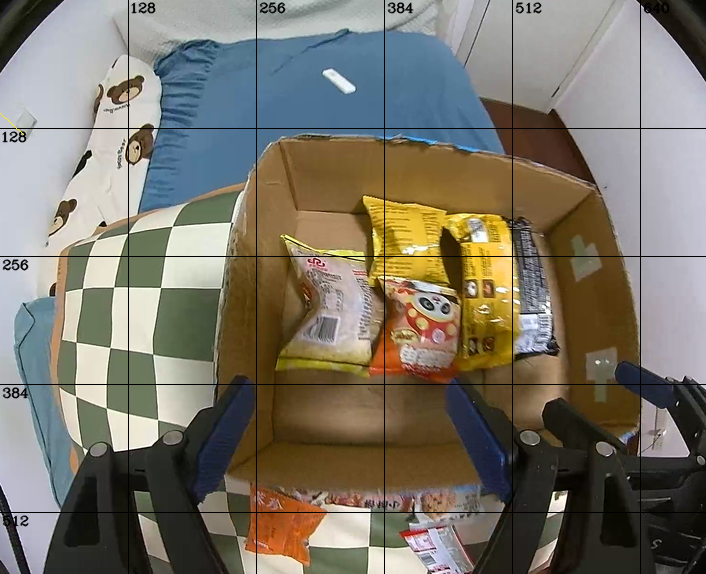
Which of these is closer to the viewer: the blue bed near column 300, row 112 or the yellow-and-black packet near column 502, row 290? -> The nearer one is the yellow-and-black packet.
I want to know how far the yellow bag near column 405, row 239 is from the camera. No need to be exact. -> 25 centimetres or so.
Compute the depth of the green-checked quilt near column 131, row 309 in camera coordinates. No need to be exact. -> 26 centimetres from the camera.
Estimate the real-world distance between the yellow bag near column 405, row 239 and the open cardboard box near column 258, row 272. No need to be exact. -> About 13 centimetres.
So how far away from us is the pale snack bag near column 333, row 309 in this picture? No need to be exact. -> The depth is 21 centimetres.
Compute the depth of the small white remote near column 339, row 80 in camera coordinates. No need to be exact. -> Roughly 83 centimetres from the viewpoint.
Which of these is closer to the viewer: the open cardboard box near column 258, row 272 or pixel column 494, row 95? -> Pretty sure it's the open cardboard box near column 258, row 272.
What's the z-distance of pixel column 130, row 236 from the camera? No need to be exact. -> Depth: 29 centimetres.
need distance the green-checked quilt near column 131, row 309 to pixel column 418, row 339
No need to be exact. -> I get 31 centimetres.
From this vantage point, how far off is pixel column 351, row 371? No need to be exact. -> Its depth is about 24 centimetres.
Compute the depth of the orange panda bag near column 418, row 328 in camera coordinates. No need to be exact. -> 23 centimetres.
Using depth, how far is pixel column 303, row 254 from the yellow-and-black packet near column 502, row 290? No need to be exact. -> approx 18 centimetres
